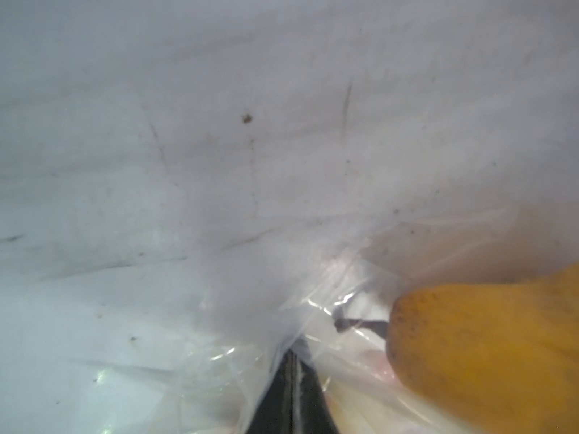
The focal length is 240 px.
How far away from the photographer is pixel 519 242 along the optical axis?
0.07 m

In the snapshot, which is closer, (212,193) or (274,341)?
(212,193)

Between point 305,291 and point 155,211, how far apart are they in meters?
0.05

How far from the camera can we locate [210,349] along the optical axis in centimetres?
9.3

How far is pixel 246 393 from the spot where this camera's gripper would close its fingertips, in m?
0.03

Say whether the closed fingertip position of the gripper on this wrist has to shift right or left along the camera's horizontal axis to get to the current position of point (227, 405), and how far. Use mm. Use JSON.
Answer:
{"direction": "left", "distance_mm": 29}

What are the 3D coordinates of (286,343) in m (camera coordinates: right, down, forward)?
(-0.001, 0.043, 0.089)

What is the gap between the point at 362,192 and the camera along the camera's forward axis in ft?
0.22

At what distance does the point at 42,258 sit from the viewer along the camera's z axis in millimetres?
75

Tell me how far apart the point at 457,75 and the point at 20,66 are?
9.6 cm

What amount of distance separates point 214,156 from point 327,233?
37mm

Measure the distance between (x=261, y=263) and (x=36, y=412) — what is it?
0.13 m

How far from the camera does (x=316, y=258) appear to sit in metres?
0.08

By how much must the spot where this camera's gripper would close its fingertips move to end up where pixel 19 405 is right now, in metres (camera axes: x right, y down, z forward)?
(-0.118, 0.026, 0.012)

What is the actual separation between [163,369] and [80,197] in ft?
0.23

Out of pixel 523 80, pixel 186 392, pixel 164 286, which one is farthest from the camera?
pixel 186 392

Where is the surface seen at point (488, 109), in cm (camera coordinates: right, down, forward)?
(4.8, -2.4, 5.6)

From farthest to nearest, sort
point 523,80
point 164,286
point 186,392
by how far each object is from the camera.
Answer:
point 186,392
point 164,286
point 523,80

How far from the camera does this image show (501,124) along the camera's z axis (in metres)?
0.06

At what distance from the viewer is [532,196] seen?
66mm

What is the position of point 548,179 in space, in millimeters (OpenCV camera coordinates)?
(71, -9, 64)

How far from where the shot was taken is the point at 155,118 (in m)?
0.06

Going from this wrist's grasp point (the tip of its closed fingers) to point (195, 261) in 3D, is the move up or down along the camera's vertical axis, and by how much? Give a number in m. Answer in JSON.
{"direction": "up", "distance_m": 0.037}

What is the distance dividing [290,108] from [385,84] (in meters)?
0.02

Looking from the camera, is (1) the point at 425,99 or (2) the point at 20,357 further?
(2) the point at 20,357

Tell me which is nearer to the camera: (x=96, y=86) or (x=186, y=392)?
(x=96, y=86)

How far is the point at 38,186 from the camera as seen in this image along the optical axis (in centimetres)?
6.5
